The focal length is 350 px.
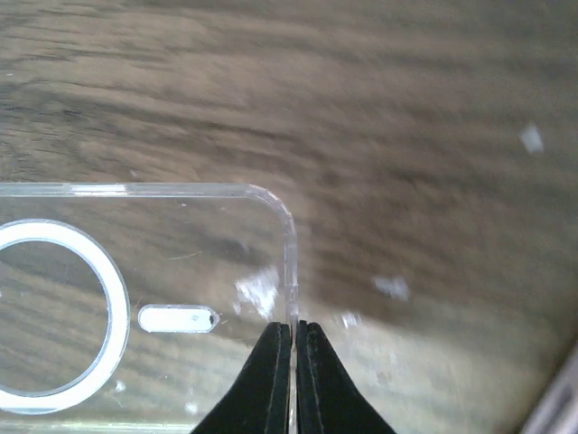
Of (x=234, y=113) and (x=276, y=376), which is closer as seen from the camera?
(x=276, y=376)

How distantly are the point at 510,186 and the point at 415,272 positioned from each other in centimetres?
3.4

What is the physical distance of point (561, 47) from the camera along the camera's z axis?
8.4 cm

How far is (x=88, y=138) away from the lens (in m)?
0.13

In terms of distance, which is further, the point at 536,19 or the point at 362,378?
the point at 362,378

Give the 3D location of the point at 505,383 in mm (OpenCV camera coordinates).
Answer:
(63, 48, 100)

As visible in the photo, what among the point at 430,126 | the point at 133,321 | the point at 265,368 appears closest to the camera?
the point at 265,368

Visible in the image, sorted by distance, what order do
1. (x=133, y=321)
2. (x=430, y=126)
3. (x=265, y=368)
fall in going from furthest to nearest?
(x=133, y=321) → (x=430, y=126) → (x=265, y=368)

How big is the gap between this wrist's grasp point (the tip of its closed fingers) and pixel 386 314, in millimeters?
31

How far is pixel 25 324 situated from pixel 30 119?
0.285 feet

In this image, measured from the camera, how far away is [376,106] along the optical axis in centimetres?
9.7

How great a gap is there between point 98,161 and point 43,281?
5.9cm

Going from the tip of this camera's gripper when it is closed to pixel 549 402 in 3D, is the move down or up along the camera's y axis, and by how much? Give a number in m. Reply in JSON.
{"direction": "down", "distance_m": 0.018}

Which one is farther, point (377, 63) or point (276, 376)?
point (377, 63)

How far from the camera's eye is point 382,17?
0.306ft

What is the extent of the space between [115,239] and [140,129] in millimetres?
42

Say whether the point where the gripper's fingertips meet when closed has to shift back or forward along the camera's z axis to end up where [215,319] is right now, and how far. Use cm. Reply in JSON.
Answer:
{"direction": "forward", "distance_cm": 2.9}

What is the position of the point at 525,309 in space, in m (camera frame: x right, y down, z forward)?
(0.065, 0.025, 0.096)

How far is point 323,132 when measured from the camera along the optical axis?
0.10 m

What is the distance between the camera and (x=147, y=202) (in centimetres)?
12.4

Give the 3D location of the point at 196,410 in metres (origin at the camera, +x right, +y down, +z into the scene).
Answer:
(-0.034, 0.073, 0.133)

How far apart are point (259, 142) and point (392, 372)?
83 mm

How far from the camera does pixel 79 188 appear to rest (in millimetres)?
131

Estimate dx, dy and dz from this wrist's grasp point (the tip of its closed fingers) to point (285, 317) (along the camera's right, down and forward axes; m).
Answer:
(-0.002, -0.001, 0.021)

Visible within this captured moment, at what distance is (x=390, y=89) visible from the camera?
9.6 centimetres

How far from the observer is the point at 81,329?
142 millimetres

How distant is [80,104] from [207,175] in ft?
0.18
